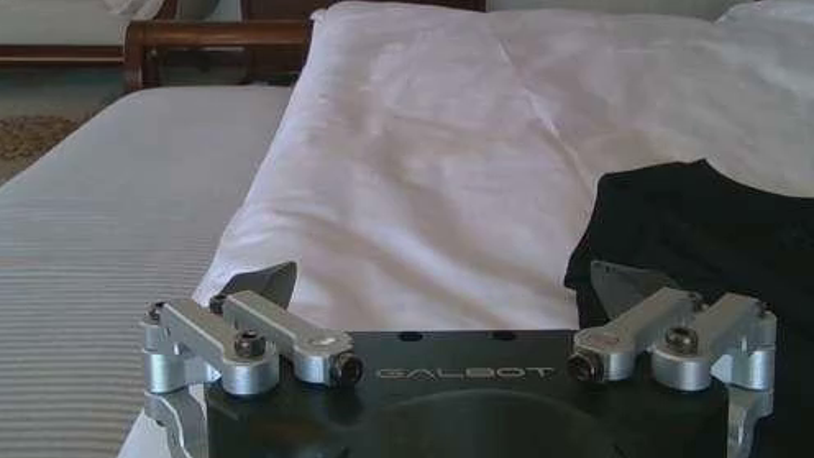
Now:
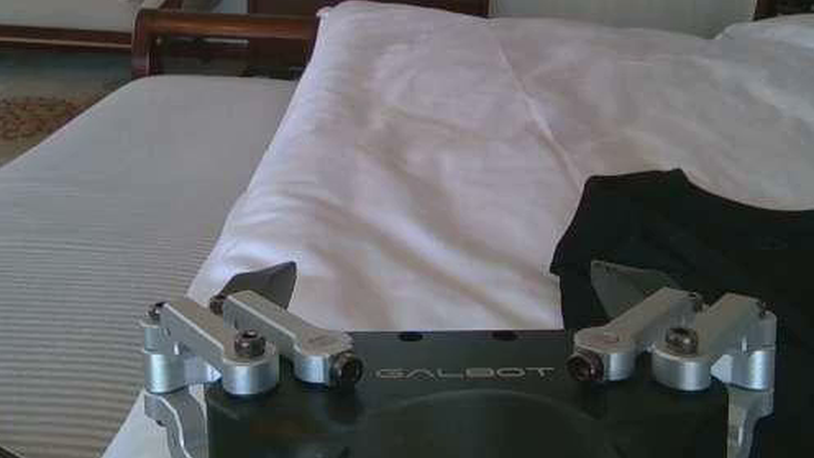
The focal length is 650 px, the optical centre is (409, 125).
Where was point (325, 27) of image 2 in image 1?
[319, 30]
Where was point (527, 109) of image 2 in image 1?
[530, 105]
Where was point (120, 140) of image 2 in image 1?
[114, 157]
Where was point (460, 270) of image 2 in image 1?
[467, 286]
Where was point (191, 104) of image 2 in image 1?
[186, 116]
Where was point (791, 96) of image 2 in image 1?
[804, 76]
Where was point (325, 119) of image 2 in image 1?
[320, 126]
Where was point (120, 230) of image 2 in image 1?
[115, 253]
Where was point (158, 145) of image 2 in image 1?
[153, 161]
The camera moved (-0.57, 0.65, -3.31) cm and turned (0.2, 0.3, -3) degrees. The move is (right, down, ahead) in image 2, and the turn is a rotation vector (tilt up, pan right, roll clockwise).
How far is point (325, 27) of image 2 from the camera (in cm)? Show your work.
Same point in image 1: (319, 30)
Lens distortion: small
Without the rotation = (319, 30) rotated by (-0.2, -0.3, 3) degrees = (321, 28)
Disparity in x = 321 - 325 = -4 px, too small to triangulate
Depth by eye ≈ 146.3 cm
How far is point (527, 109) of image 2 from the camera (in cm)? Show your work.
Same point in image 1: (530, 105)
Lens distortion: small
Without the rotation = (530, 105) rotated by (-0.2, -0.3, 3) degrees = (527, 114)
Disparity in y = 114 - 109 = 5 px, too small to triangulate
Depth by eye ≈ 81.0 cm
